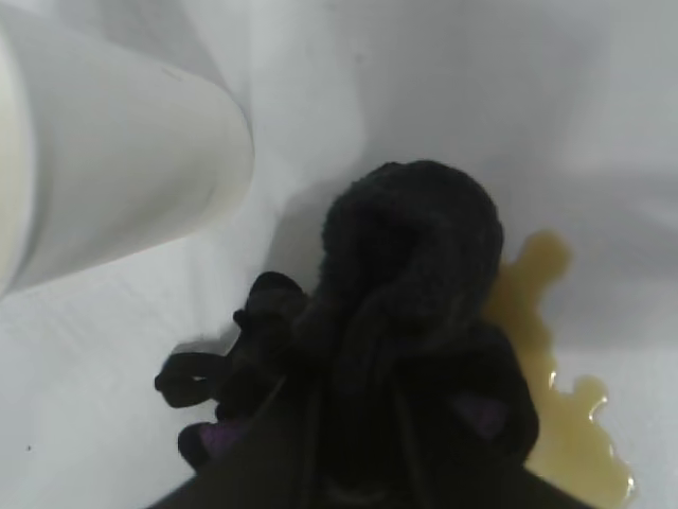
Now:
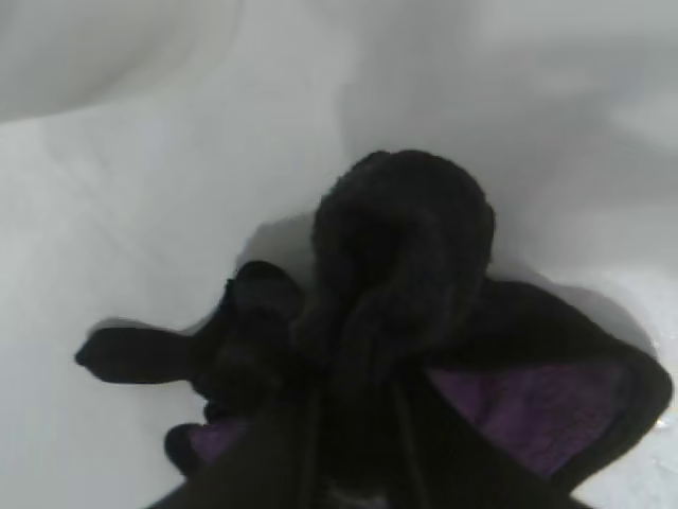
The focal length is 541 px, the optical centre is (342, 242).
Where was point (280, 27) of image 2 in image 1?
[292, 166]
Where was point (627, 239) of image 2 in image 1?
[620, 316]
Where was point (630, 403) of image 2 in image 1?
out of view
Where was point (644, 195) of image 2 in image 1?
[627, 273]
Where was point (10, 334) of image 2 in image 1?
[97, 449]
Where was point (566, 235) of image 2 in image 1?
[561, 318]
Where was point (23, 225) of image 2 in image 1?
[106, 350]
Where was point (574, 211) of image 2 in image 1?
[564, 294]
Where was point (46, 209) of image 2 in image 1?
[123, 335]
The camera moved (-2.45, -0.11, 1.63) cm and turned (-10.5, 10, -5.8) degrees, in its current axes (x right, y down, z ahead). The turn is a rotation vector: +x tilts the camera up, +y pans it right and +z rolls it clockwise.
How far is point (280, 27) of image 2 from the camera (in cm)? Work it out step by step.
Match in image 1: (292, 166)
Lens distortion: small
Corrected for the turn = (292, 166) rotated by (10.5, -10, 5.8) degrees = (203, 47)
Parallax in x = 203 - 280 = -77 px
Pixels from centre = 203 - 342 = -139 px
Depth = (focal length * move right - pixels from centre * move ahead) / parallax = (541 * (-2.45) - (-139) * 1.63) / (-77) = (-1325.45 - (-226.57)) / (-77) = -1098.88 / (-77) = 14.3 cm
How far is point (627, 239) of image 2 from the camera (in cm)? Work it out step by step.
Match in image 1: (620, 316)
Lens distortion: small
Corrected for the turn = (620, 316) rotated by (10.5, -10, 5.8) degrees = (504, 236)
Parallax in x = 504 - 627 = -123 px
Pixels from centre = 504 - 342 = 162 px
Depth = (focal length * move right - pixels from centre * move ahead) / parallax = (541 * (-2.45) - 162 * 1.63) / (-123) = (-1325.45 - 264.06) / (-123) = -1589.51 / (-123) = 12.9 cm
